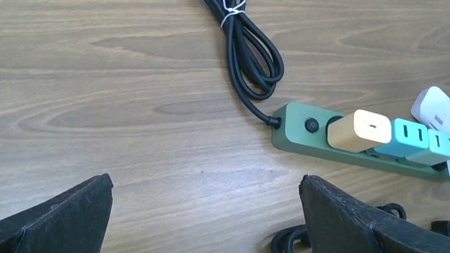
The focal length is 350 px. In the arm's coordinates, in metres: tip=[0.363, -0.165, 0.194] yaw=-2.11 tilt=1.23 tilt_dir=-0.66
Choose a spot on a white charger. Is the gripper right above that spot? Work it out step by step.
White charger: pixel (433, 109)
Going straight down, the gripper lands at: (151, 221)
Gap right in the image: about 0.345 m
Gap up in the image: about 0.147 m
Image right, in the arm's axes = (cos(yaw), sin(yaw)) = (cos(-2.11), sin(-2.11)) = (-0.513, -0.858)
Image up, in the arm's axes = (-sin(yaw), cos(yaw)) = (0.858, -0.513)
Move = gap right * image right + gap up * image up = 0.345 * (-0.513, -0.858) + 0.147 * (0.858, -0.513) = (-0.051, -0.371) m
Target = tip + move = (0.363, -0.165) + (-0.051, -0.371) = (0.312, -0.536) m
Length of the move = sqrt((-0.051)^2 + (-0.371)^2) = 0.374 m
Lined up (within 0.02 m)? 0.374 >= 0.02, so no
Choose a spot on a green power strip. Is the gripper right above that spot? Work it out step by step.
Green power strip: pixel (291, 138)
Going straight down, the gripper lands at: (151, 221)
Gap right in the image: about 0.129 m
Gap up in the image: about 0.082 m
Image right, in the arm's axes = (cos(yaw), sin(yaw)) = (cos(-2.11), sin(-2.11)) = (-0.513, -0.858)
Image up, in the arm's axes = (-sin(yaw), cos(yaw)) = (0.858, -0.513)
Move = gap right * image right + gap up * image up = 0.129 * (-0.513, -0.858) + 0.082 * (0.858, -0.513) = (0.004, -0.153) m
Target = tip + move = (0.363, -0.165) + (0.004, -0.153) = (0.367, -0.318) m
Length of the move = sqrt(0.004^2 + (-0.153)^2) = 0.153 m
Lined up (within 0.02 m)? 0.153 >= 0.02, so no
